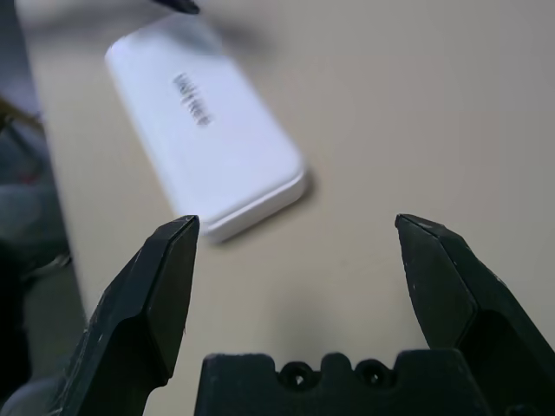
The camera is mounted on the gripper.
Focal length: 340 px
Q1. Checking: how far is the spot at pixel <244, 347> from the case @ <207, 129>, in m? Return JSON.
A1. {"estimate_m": 0.142}

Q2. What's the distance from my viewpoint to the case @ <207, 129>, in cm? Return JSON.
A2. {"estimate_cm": 23.4}

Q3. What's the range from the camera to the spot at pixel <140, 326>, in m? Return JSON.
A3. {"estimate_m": 0.075}

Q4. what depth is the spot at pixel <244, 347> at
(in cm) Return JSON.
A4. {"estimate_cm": 19.2}

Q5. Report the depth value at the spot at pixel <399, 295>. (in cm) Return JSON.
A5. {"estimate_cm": 19.4}

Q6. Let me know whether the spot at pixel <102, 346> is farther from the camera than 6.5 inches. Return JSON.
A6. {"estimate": false}

